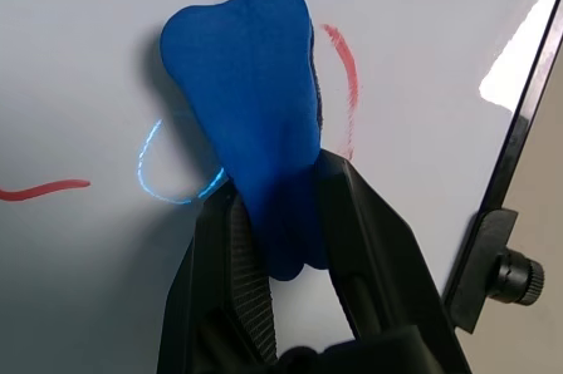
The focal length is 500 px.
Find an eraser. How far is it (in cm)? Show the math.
Position in the image: (241, 82)
Opposite edges: (223, 2), (318, 267)
Size in the image = √((318 − 223)² + (267 − 2)²) = 282 px
Real size ≈ 7.6 cm
Distance from the camera = focal length × real size / size in the image = 500 × 7.6 / 282 = 13.5 cm
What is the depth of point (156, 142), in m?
0.16
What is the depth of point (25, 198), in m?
0.16
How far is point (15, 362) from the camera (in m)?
0.16
